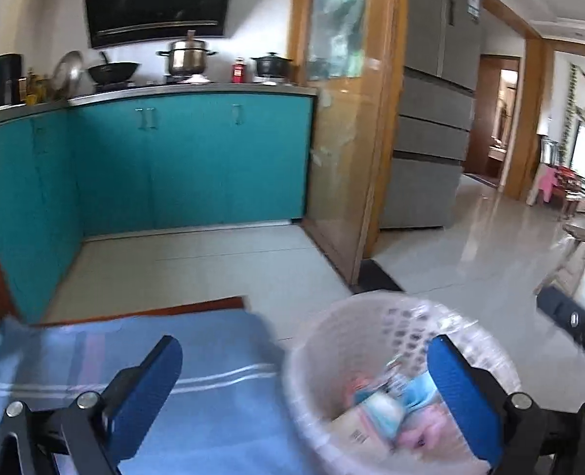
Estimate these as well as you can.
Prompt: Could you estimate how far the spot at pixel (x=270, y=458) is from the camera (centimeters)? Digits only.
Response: 22.4

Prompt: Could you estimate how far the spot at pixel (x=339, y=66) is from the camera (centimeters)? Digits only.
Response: 126.0

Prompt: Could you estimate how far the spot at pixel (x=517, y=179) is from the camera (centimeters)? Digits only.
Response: 311.0

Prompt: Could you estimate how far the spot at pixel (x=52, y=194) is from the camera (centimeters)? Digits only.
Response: 99.1

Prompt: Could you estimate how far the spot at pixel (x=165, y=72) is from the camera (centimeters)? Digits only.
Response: 149.3

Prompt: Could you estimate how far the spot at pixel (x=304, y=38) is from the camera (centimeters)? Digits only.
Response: 156.6

